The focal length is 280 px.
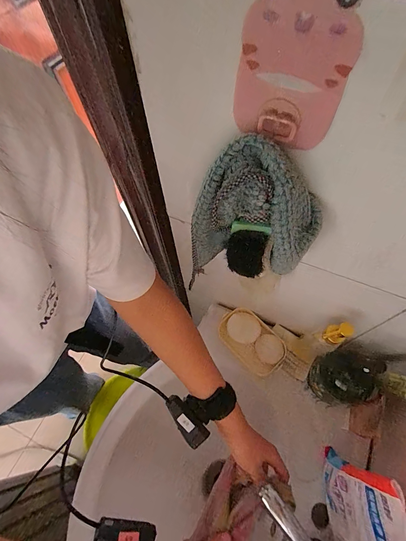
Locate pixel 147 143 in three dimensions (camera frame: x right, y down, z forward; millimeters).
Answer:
(-59, -135, 295)

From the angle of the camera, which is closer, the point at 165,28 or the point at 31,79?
the point at 31,79

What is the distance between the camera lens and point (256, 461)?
388 millimetres

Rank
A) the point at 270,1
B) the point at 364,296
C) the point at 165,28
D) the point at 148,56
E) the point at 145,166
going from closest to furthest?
the point at 270,1, the point at 165,28, the point at 148,56, the point at 145,166, the point at 364,296

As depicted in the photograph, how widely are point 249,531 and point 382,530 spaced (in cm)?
16.8

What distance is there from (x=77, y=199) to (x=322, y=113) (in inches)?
7.47

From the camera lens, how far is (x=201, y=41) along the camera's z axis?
0.191 meters

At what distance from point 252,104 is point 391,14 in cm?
9.1

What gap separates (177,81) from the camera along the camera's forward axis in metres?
0.225

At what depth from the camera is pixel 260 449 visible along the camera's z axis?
0.394m

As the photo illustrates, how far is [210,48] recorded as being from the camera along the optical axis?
192 millimetres

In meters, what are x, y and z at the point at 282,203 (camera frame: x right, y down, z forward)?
(0.063, -0.053, 0.219)

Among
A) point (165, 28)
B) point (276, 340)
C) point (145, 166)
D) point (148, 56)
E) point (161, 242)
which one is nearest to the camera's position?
point (165, 28)

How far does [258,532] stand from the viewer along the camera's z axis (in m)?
0.440

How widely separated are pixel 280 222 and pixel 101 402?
1.074 m

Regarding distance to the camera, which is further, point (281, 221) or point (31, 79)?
point (281, 221)

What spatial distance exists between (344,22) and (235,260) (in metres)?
0.202

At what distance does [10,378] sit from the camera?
0.253 meters

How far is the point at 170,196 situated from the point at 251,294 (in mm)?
269

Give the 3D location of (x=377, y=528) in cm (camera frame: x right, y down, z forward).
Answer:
(18.5, 27.4, 29.3)

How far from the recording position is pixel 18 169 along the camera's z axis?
169mm

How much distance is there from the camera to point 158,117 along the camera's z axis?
0.264 metres

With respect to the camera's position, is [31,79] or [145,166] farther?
[145,166]
